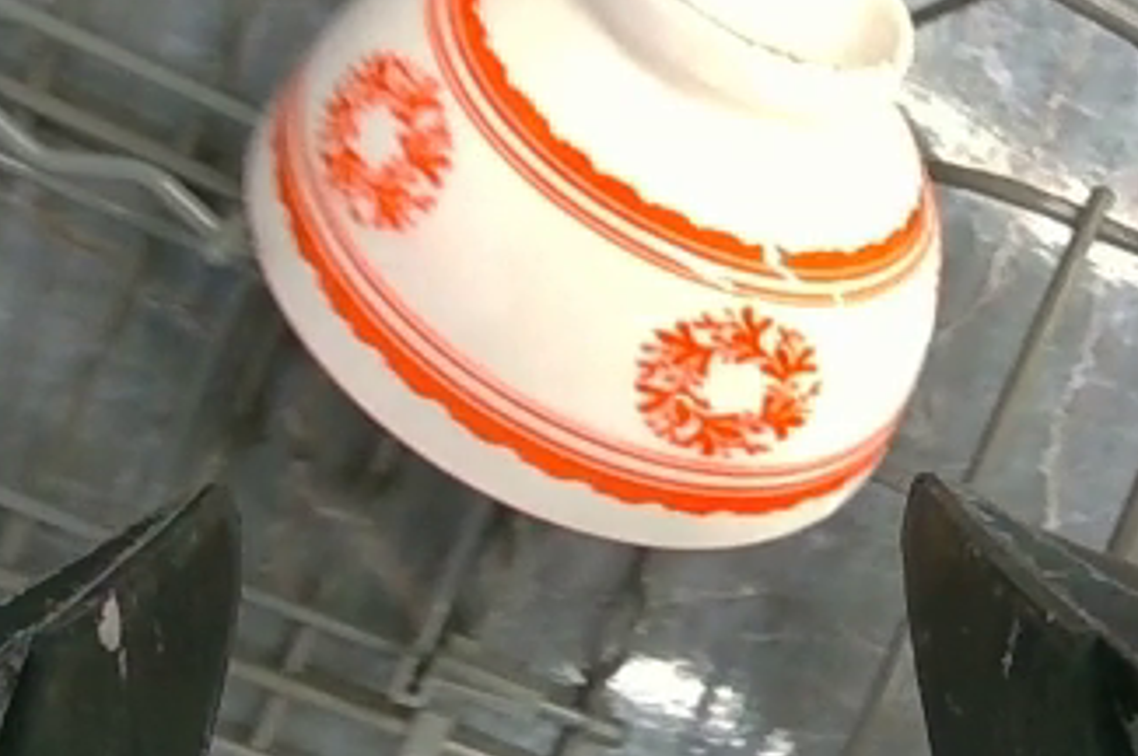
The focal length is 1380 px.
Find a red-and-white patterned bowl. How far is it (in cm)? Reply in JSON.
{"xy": [590, 204], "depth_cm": 17.3}
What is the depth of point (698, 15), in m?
0.17
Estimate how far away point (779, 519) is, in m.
0.20
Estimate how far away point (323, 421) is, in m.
0.27
